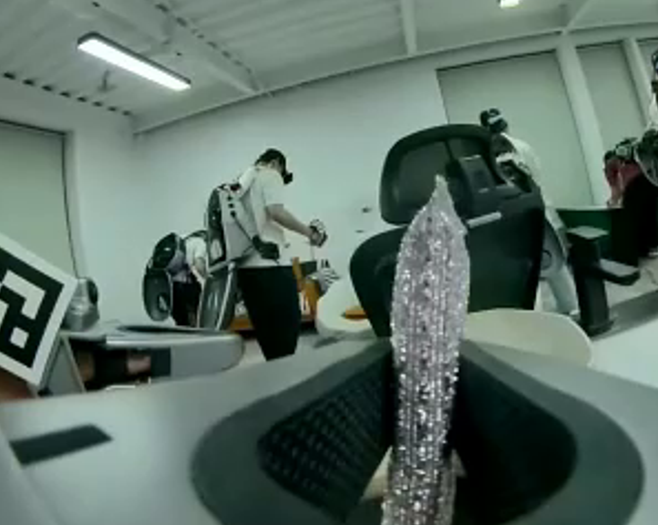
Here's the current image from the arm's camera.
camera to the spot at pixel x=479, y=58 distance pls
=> That's 3.04m.
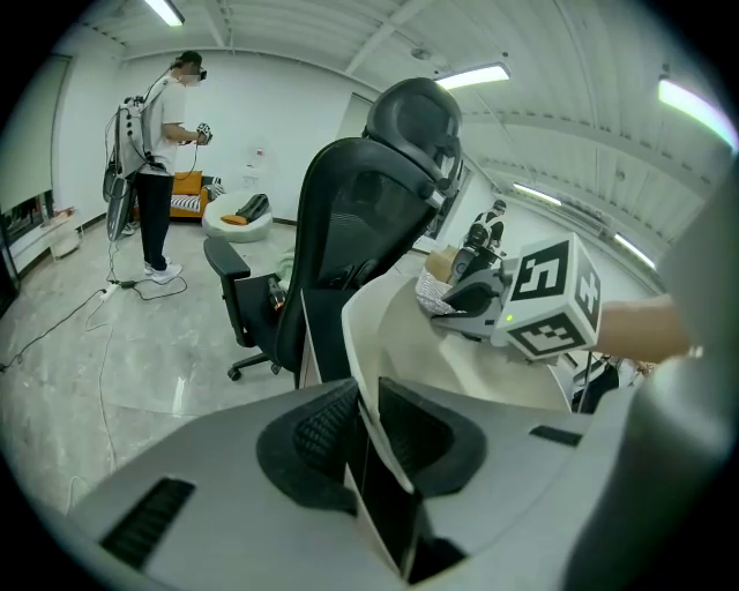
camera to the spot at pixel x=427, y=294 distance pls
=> That's 0.24m.
